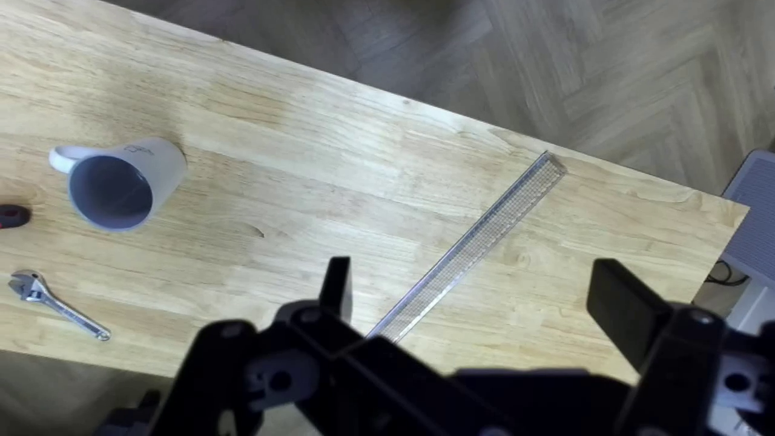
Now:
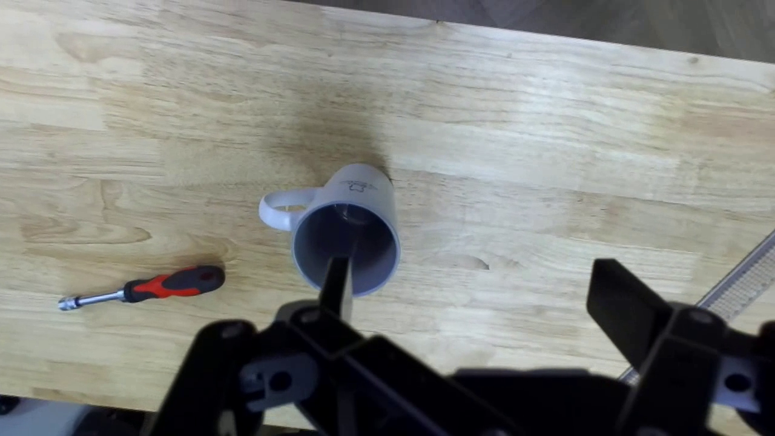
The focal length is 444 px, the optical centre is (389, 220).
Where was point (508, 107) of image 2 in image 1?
[277, 113]
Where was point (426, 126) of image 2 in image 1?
[214, 116]
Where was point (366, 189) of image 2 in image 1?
[139, 152]
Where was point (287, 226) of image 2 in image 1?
[67, 171]
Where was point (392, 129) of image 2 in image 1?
[186, 115]
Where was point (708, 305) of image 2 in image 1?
[427, 282]
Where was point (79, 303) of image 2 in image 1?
out of view
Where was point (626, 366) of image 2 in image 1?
[371, 326]
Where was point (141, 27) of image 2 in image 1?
out of view
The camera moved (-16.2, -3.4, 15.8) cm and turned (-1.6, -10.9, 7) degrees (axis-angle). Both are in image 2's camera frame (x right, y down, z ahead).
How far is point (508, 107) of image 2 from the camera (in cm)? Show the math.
Same point in image 1: (277, 113)
Lens distortion: small
Without the rotation = (277, 113) rotated by (1.6, 10.9, -7) degrees = (351, 112)
Shift in x = 351 - 508 = -157 px
Pixels from centre = 351 - 389 = -38 px
Depth = (focal length * move right - pixels from centre * move ahead) / shift = (444 * (-16.2) - (-38) * 15.8) / (-157) = (-7192.8 - (-600.4)) / (-157) = -6592.4 / (-157) = 42.0 cm
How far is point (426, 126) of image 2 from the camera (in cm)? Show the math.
Same point in image 1: (214, 116)
Lens distortion: small
Without the rotation = (214, 116) rotated by (1.6, 10.9, -7) degrees = (294, 125)
Shift in x = 294 - 426 = -132 px
Pixels from centre = 294 - 389 = -95 px
Depth = (focal length * move right - pixels from centre * move ahead) / shift = (444 * (-16.2) - (-95) * 15.8) / (-132) = (-7192.8 - (-1501)) / (-132) = -5691.8 / (-132) = 43.1 cm
